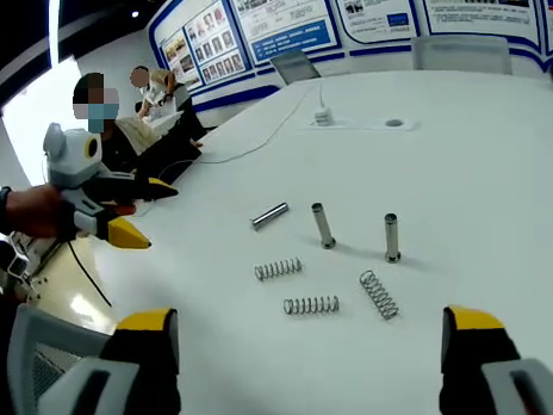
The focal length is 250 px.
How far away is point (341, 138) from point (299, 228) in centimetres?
25.5

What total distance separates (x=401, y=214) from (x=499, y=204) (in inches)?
5.26

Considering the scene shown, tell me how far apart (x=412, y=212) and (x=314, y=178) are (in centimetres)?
18.0

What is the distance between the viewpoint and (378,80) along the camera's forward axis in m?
0.789

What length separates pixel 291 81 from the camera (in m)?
1.832

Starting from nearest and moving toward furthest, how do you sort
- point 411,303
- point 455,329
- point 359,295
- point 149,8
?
point 455,329 < point 411,303 < point 359,295 < point 149,8

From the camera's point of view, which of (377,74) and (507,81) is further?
(377,74)

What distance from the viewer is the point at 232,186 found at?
484 mm

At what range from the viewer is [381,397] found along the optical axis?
13.7 cm

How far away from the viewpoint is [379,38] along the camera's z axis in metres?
1.643

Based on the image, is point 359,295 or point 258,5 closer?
point 359,295

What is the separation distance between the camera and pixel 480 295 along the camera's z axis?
158 millimetres

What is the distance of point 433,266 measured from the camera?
205mm

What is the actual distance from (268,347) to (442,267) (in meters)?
0.183

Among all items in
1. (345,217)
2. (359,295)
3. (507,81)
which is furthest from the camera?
(507,81)

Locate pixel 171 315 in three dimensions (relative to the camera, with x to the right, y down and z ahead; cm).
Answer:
(-4.5, 4.5, 9.2)

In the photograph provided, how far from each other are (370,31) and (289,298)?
2250 millimetres

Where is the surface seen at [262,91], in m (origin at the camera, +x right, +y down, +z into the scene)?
(-0.200, -1.416, 2.846)

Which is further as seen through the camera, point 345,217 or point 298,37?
point 298,37

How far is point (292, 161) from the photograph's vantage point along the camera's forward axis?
0.480 m

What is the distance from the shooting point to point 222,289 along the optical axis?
0.287m

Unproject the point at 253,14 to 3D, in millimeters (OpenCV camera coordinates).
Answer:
(-335, -2079, 2146)

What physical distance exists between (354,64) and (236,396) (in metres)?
2.436
